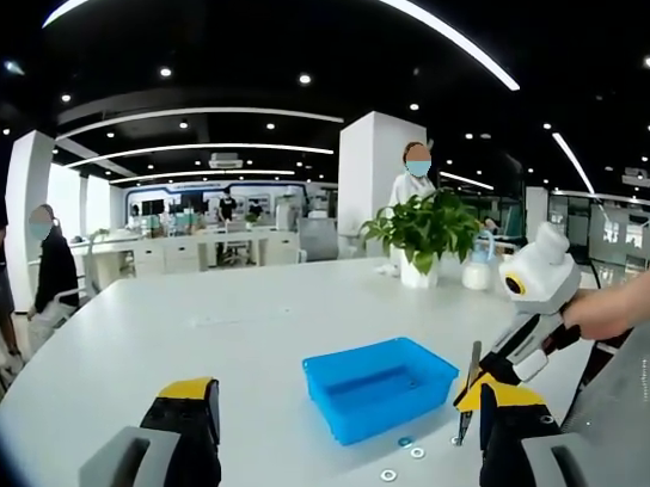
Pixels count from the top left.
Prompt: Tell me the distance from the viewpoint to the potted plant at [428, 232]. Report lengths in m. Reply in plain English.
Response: The potted plant at [428, 232] has a depth from the camera of 0.693 m.

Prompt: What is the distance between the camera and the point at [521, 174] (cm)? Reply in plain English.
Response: The distance from the camera to the point at [521, 174] is 150.9 cm.

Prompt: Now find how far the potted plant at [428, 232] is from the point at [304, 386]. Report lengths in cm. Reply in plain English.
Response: The 3D distance between the point at [304, 386] and the potted plant at [428, 232] comes to 55.5 cm.

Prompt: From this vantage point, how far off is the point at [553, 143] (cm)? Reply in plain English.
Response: In this image, the depth of the point at [553, 143] is roughly 264.2 cm.

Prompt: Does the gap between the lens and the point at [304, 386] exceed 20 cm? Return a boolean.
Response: True

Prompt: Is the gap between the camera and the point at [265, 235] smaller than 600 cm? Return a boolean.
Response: True

